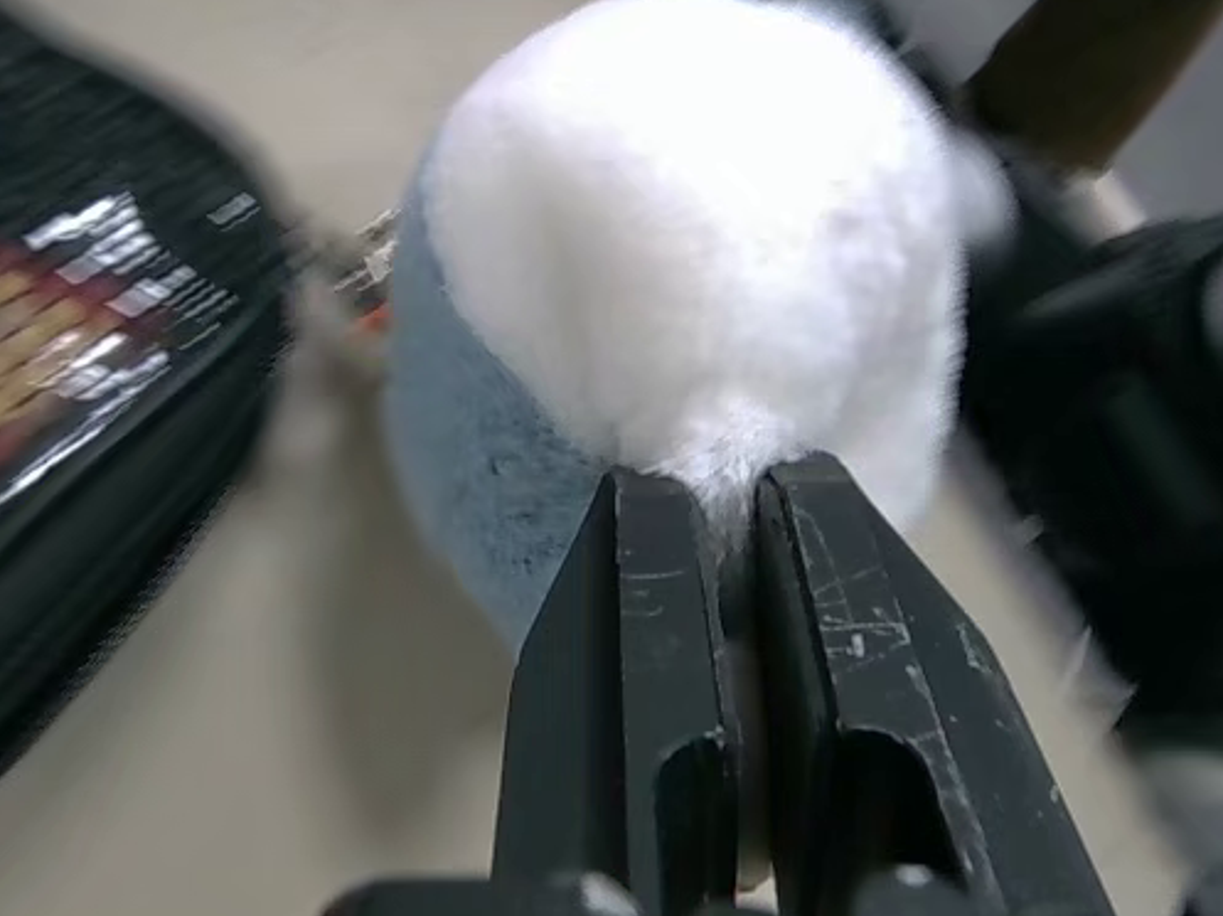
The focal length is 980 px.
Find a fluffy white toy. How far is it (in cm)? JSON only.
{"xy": [677, 264], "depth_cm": 8.5}
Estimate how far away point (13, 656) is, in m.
0.117
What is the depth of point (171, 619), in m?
0.133
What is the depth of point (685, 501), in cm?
8.3
